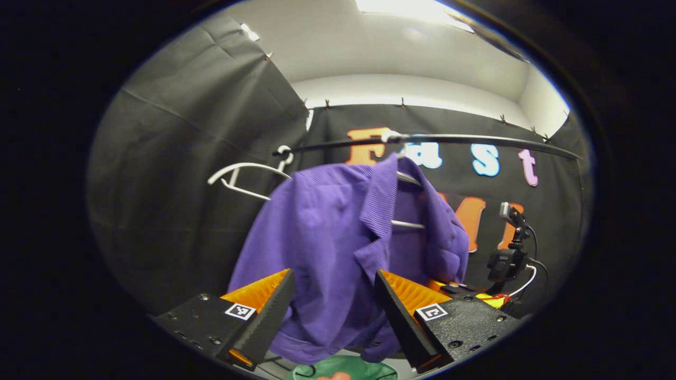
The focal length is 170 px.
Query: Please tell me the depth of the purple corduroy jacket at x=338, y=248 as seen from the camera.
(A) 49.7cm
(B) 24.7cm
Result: (B)
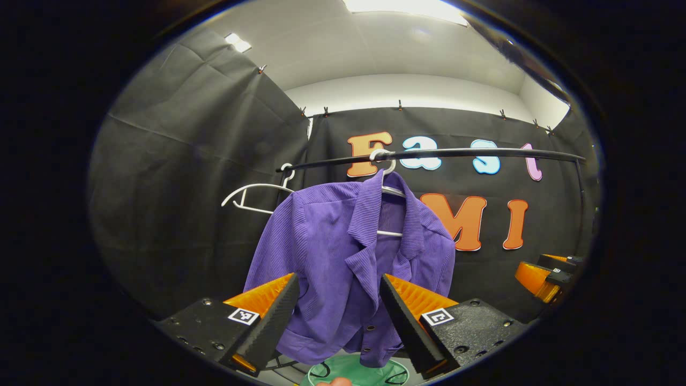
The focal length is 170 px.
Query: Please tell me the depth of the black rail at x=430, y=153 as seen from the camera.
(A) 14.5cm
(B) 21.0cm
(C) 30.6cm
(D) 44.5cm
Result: (C)
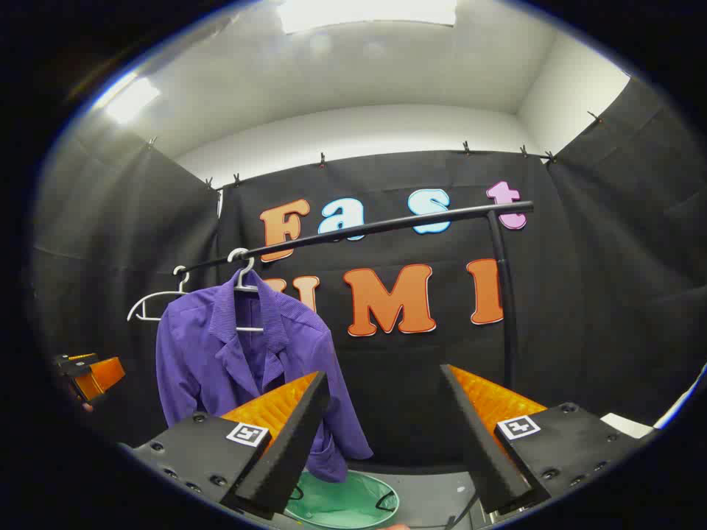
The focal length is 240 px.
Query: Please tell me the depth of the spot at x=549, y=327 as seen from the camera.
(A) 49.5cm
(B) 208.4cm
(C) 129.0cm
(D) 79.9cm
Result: (D)
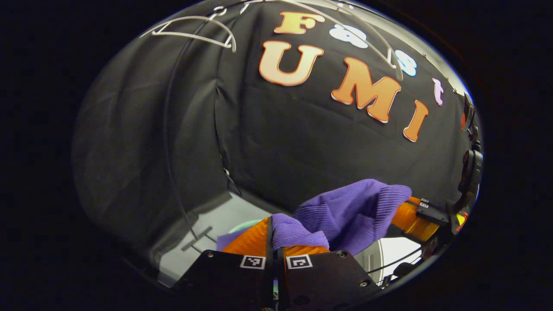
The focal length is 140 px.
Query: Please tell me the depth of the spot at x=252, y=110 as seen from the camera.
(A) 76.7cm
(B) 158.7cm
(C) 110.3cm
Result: (A)
